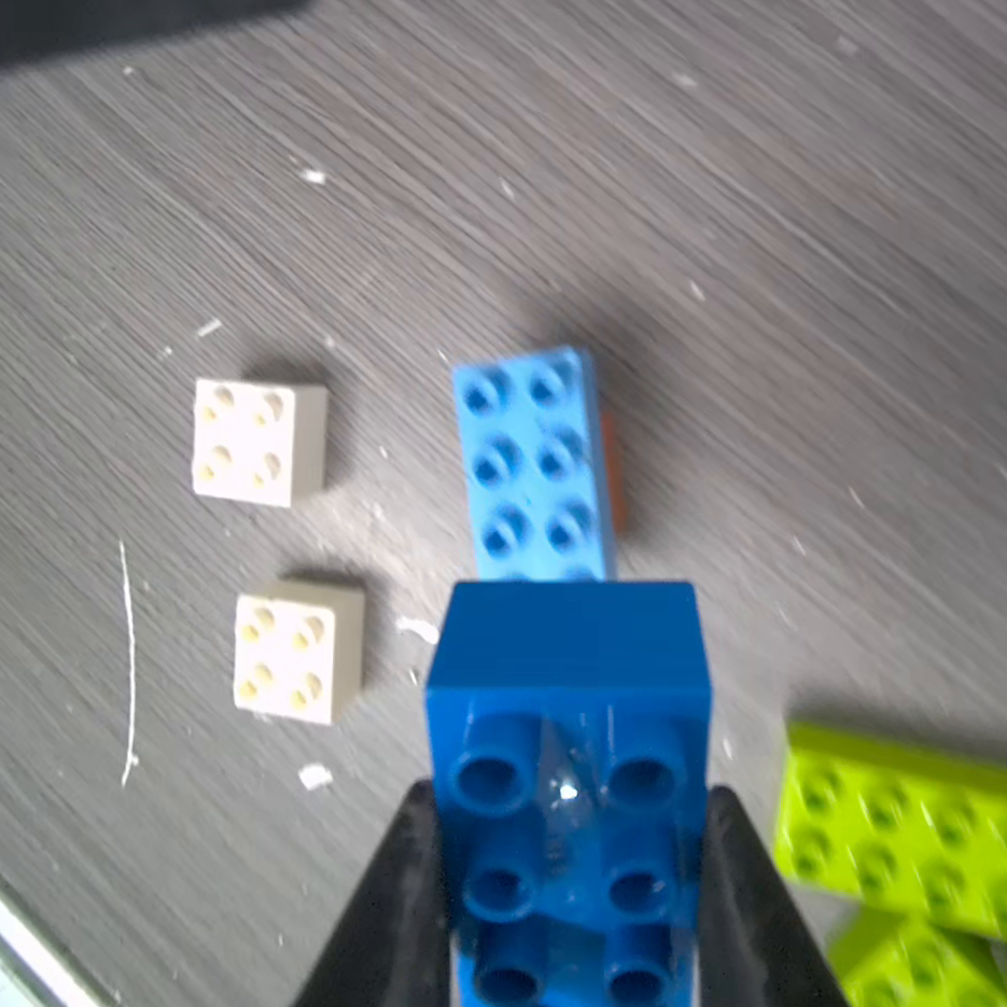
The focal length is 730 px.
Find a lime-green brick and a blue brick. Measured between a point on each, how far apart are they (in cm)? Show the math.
Lime-green brick: at (918, 830), depth: about 17.8 cm
Blue brick: at (565, 683), depth: about 7.6 cm
Offset across the image: about 10.7 cm
Depth offset = 17.8 - 7.6 = 10.2 cm
Distance = sqrt(offset across the image^2 + depth offset^2) = sqrt(10.7^2 + 10.2^2) = 14.8 cm
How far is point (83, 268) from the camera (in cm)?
23.6
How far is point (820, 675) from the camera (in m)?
0.199
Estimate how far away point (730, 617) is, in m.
0.203
